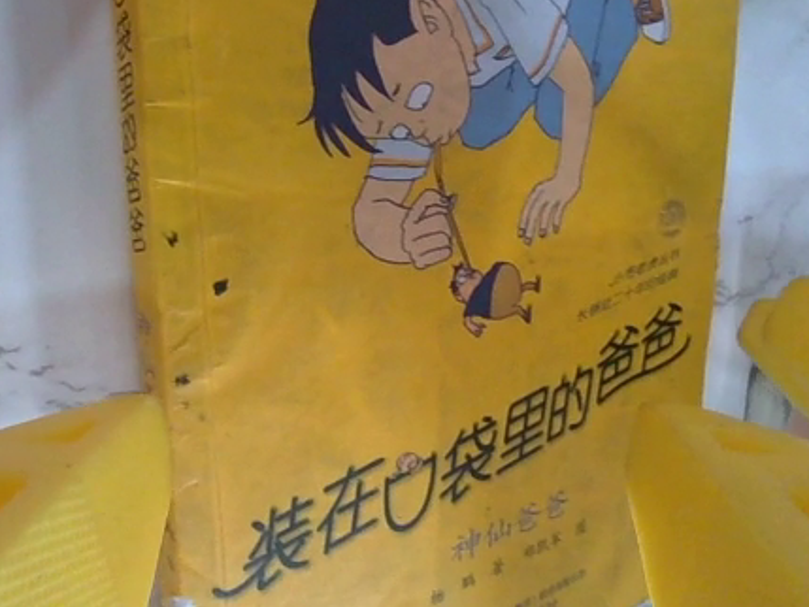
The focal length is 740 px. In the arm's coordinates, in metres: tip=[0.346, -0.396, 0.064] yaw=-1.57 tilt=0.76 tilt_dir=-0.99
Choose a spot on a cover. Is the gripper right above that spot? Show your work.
Cover: pixel (434, 191)
Spot straight below the gripper: (262, 357)
Error right in the picture ≈ 0.036 m
Error up in the picture ≈ 0.027 m
Picture right, in the arm's axes = (cos(yaw), sin(yaw)) = (cos(-1.57), sin(-1.57)) = (0.001, -1.000)
Picture up, in the arm's axes = (-sin(yaw), cos(yaw)) = (1.000, 0.001)
Move = error right · picture right + error up · picture up = 0.036 · (0.001, -1.000) + 0.027 · (1.000, 0.001) = (0.027, -0.036) m
Target = tip + move = (0.346, -0.396) + (0.027, -0.036) = (0.373, -0.432) m
Length of the move = √(0.027² + (-0.036)²) = 0.045 m
Lined up (within 0.02 m)? 0.045 ≥ 0.02, so no
